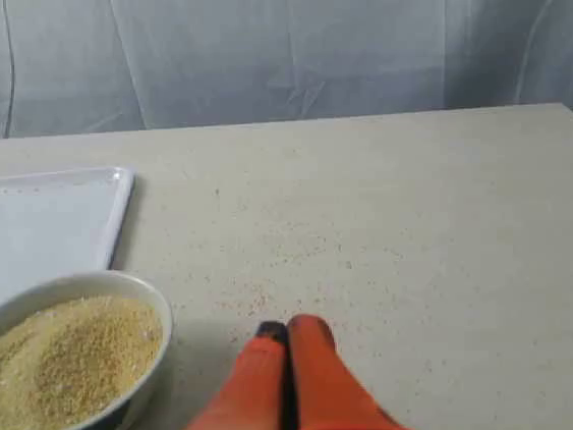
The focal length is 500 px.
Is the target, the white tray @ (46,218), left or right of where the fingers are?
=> left
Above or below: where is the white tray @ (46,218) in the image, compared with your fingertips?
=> above
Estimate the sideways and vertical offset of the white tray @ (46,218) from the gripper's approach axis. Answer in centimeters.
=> 23.2 cm left, then 9.6 cm down
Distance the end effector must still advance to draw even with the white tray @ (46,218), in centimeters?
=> 37.2 cm
